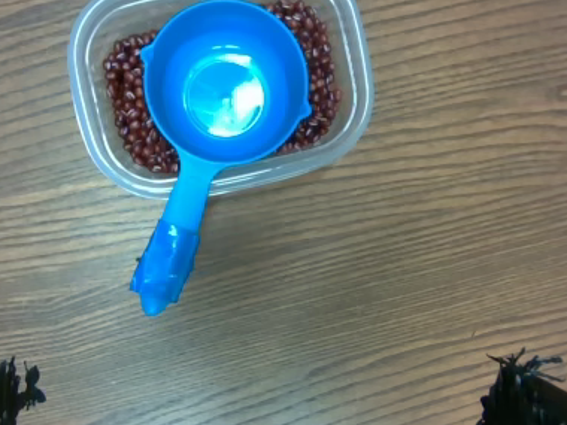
1. so is the tub at x=351, y=57 left of the tool tip or what
No.
2. In the gripper's frame of reference, is the tub at x=351, y=57 up or down from the jaws' axis, and how much in inches? Use a full sentence.
The end-effector-frame vertical offset from the gripper line to the tub at x=351, y=57 comes out to 1.5 inches up.
3. How far ahead along the tool axis is the tub at x=351, y=57 from the TCP in inches? Use a full sentence.
The approach-axis offset between the TCP and the tub at x=351, y=57 is 8.3 inches.
